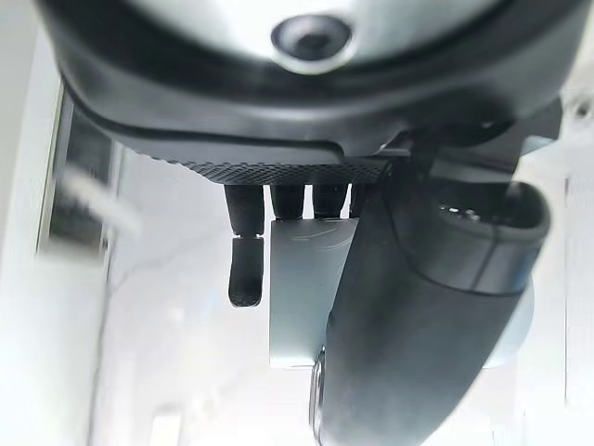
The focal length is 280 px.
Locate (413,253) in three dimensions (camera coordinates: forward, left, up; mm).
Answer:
(58, -22, -4)

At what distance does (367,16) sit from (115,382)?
3.025 feet

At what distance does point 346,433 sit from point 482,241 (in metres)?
0.072

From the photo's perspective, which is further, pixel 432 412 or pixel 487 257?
pixel 432 412

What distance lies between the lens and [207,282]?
82.3 cm

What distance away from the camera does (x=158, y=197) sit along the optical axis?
78.1 centimetres

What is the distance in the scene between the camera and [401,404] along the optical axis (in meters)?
0.075

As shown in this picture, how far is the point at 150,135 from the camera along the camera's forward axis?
0.056 metres

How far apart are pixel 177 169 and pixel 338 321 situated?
854mm

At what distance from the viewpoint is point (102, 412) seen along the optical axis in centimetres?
68.5

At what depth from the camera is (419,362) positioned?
0.068m

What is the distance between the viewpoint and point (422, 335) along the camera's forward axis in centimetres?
6.5

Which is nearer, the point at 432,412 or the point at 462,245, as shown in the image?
the point at 462,245

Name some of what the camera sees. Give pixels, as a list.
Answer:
- cup (303, 287)

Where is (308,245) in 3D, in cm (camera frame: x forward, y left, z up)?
(12.9, 0.1, -0.5)

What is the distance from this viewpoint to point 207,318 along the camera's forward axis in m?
0.815

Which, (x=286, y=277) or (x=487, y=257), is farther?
(x=286, y=277)

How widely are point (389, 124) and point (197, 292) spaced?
2.787 feet
